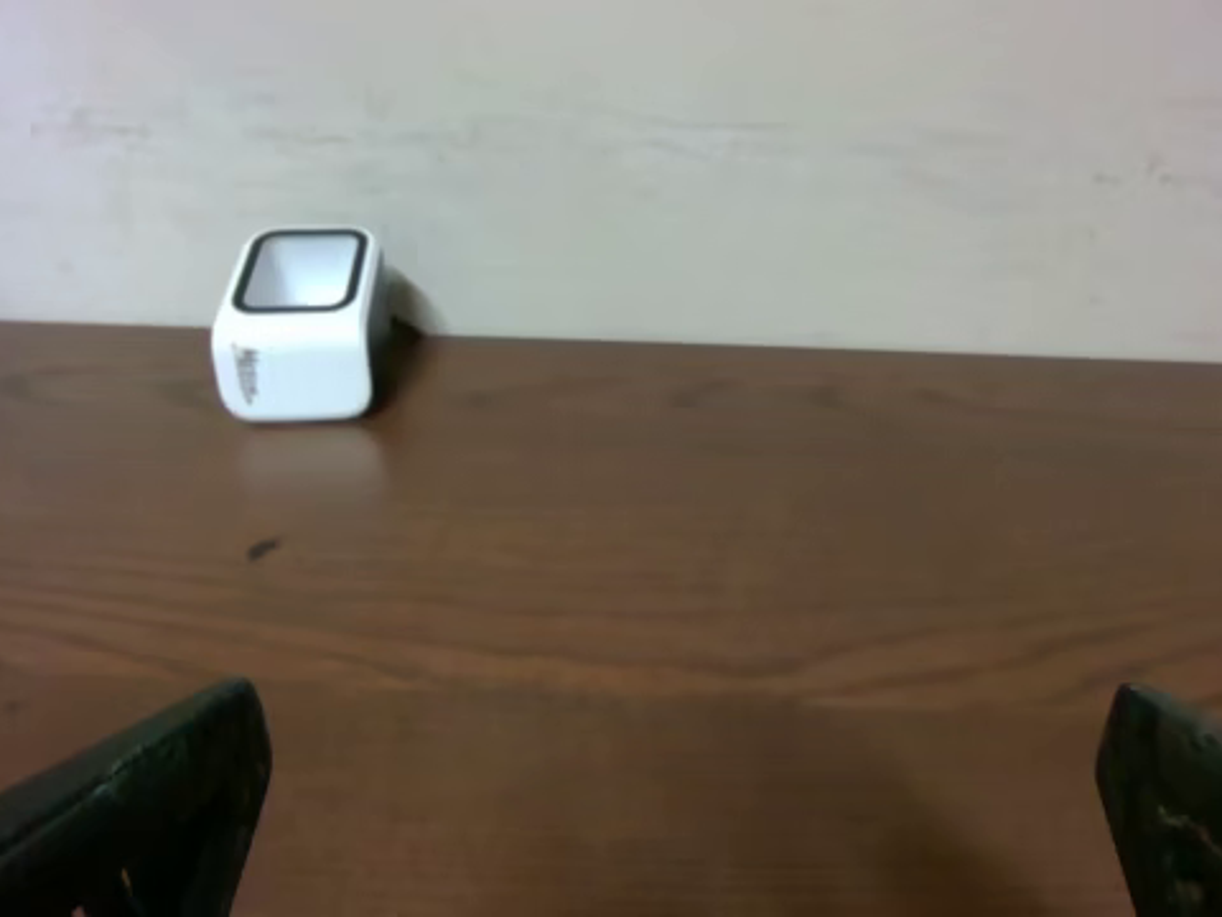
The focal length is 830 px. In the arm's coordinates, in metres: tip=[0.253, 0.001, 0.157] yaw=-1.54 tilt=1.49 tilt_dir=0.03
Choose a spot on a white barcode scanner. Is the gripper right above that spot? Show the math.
White barcode scanner: pixel (301, 327)
Where the gripper would land: below the image
Error right in the image ≈ -0.218 m
Error up in the image ≈ 0.380 m
Image right, in the arm's axes = (cos(yaw), sin(yaw)) = (cos(-1.54), sin(-1.54)) = (0.031, -1.000)
Image up, in the arm's axes = (-sin(yaw), cos(yaw)) = (1.000, 0.031)
Move = error right × image right + error up × image up = -0.218 × (0.031, -1.000) + 0.380 × (1.000, 0.031) = (0.373, 0.230) m
Target = tip + move = (0.253, 0.001) + (0.373, 0.230) = (0.626, 0.231) m
Distance to move = √(0.373² + 0.230²) = 0.438 m
Lined up (within 0.02 m)? 0.438 ≥ 0.02, so no
